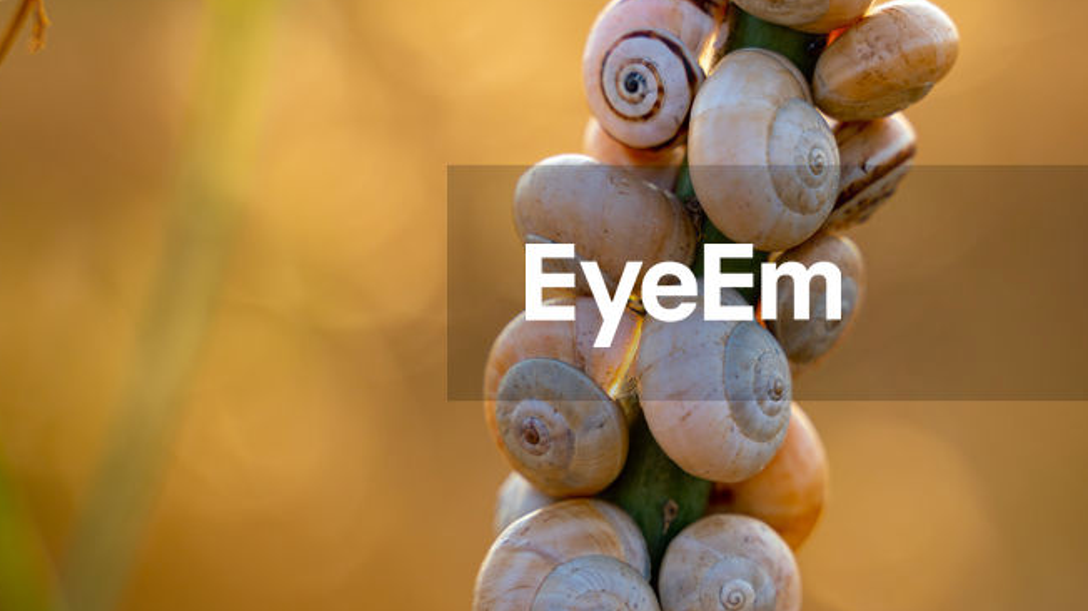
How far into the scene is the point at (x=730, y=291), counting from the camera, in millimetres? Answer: approx. 134 millimetres
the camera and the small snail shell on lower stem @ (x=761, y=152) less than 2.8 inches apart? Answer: no
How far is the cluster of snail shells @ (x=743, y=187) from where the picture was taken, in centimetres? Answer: approx. 12.5 centimetres
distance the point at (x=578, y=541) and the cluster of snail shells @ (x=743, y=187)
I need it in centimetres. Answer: approx. 2.8 centimetres
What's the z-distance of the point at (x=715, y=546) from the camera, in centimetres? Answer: approx. 13.4 centimetres
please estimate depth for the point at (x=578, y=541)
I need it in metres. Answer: approx. 0.133 metres
